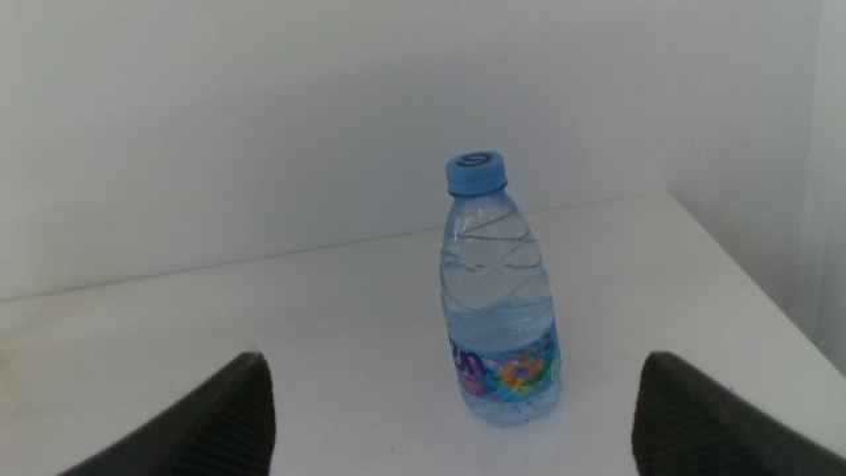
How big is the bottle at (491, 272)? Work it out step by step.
Real size ≈ 16.7 cm
Opposite edges: (467, 153), (521, 422)
Size in pixels = √((521 − 467)² + (422 − 153)²) = 274 px
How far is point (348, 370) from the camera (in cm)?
45.2
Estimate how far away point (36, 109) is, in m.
0.619
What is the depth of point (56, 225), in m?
0.677
